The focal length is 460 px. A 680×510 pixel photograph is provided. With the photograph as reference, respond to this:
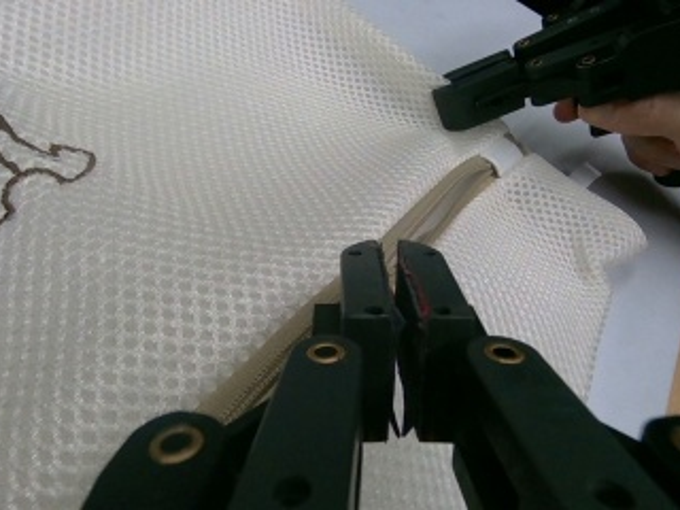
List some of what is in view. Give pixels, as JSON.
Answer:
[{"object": "zipper", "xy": [402, 228]}]

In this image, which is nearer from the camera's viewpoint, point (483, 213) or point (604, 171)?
point (483, 213)

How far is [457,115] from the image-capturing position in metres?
0.23

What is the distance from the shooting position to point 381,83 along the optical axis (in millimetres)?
235

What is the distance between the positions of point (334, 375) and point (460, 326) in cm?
2.4

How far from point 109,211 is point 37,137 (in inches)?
1.59

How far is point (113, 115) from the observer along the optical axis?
18.5cm

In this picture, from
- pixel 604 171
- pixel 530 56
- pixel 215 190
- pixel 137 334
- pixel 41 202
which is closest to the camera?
pixel 137 334

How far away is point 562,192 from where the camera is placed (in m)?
0.21

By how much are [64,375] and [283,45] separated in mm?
186

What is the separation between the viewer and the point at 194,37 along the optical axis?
0.709ft

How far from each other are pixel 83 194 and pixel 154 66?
74 millimetres

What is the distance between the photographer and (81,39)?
0.628 ft

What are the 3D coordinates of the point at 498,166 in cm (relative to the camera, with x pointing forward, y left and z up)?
(22.1, -7.6, 4.2)

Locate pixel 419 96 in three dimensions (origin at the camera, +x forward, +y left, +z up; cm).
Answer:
(23.2, -4.0, 8.0)

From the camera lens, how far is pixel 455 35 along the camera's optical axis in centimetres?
32.7

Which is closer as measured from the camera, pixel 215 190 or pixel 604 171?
pixel 215 190

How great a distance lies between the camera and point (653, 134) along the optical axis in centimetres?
21.0
